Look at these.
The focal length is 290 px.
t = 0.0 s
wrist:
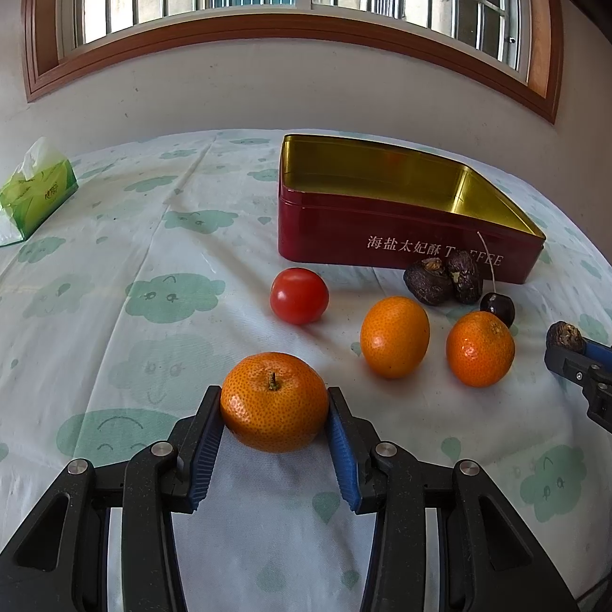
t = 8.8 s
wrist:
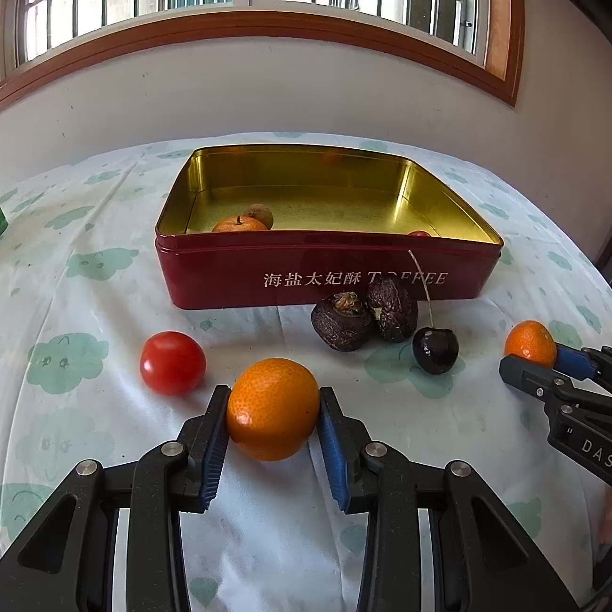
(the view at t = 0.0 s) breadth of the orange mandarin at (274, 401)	4.0 cm
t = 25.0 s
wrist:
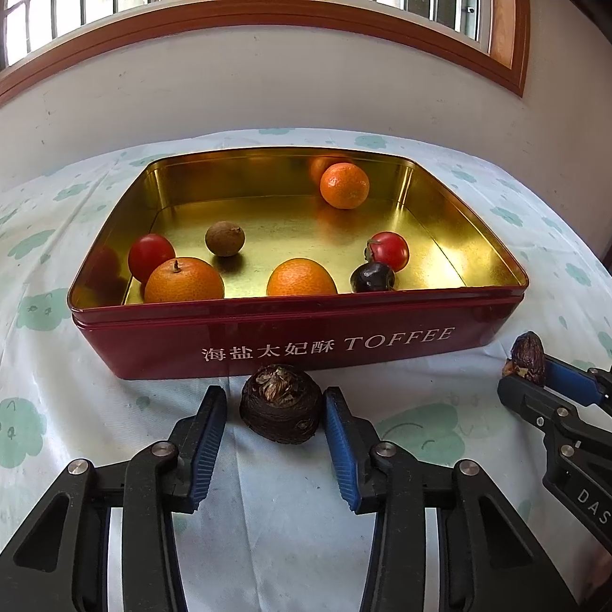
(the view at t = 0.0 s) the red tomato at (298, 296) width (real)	3.1 cm
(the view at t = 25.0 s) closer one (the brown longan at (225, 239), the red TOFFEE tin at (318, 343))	the red TOFFEE tin
